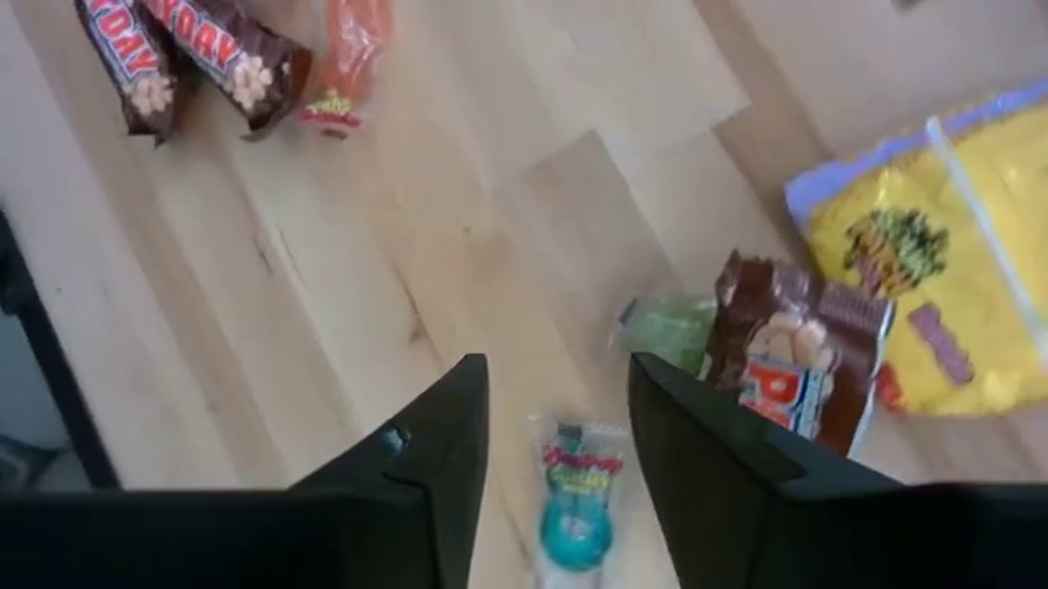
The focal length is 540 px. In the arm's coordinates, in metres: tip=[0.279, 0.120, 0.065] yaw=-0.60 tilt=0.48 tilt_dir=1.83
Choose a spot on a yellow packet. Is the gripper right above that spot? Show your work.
Yellow packet: at (934, 270)
Going straight down, the gripper lands at: (634, 339)
Offset right in the picture ≈ 0.080 m
Offset up in the picture ≈ 0.023 m
Picture right, in the arm's axes = (cos(yaw), sin(yaw)) = (cos(-0.60), sin(-0.60)) = (0.825, -0.565)
Picture up, in the arm's axes = (-sin(yaw), cos(yaw)) = (0.565, 0.825)
Move = offset right × picture right + offset up × picture up = 0.080 × (0.825, -0.565) + 0.023 × (0.565, 0.825) = (0.079, -0.026) m
Target = tip + move = (0.279, 0.120) + (0.079, -0.026) = (0.358, 0.094) m
Distance to move = √(0.079² + (-0.026)²) = 0.083 m
Lined up (within 0.02 m)? 0.083 ≥ 0.02, so no
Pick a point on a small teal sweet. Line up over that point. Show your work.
Small teal sweet: at (572, 493)
Going straight down, the gripper lands at: (634, 339)
Offset right in the picture ≈ -0.019 m
Offset up in the picture ≈ -0.052 m
Picture right, in the arm's axes = (cos(yaw), sin(yaw)) = (cos(-0.60), sin(-0.60)) = (0.825, -0.565)
Picture up, in the arm's axes = (-sin(yaw), cos(yaw)) = (0.565, 0.825)
Move = offset right × picture right + offset up × picture up = -0.019 × (0.825, -0.565) + (-0.052) × (0.565, 0.825) = (-0.045, -0.032) m
Target = tip + move = (0.279, 0.120) + (-0.045, -0.032) = (0.234, 0.088) m
Distance to move = √((-0.045)² + (-0.032)²) = 0.055 m
Lined up already (within 0.02 m)? 0.055 ≥ 0.02, so no
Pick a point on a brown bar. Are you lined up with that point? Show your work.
Brown bar: at (798, 355)
Going straight down, the gripper lands at: (634, 339)
Offset right in the picture ≈ 0.044 m
Offset up in the picture ≈ 0.002 m
Picture right, in the arm's axes = (cos(yaw), sin(yaw)) = (cos(-0.60), sin(-0.60)) = (0.825, -0.565)
Picture up, in the arm's axes = (-sin(yaw), cos(yaw)) = (0.565, 0.825)
Move = offset right × picture right + offset up × picture up = 0.044 × (0.825, -0.565) + 0.002 × (0.565, 0.825) = (0.037, -0.023) m
Target = tip + move = (0.279, 0.120) + (0.037, -0.023) = (0.316, 0.097) m
Distance to move = √(0.037² + (-0.023)²) = 0.044 m
Lined up (within 0.02 m)? 0.044 ≥ 0.02, so no
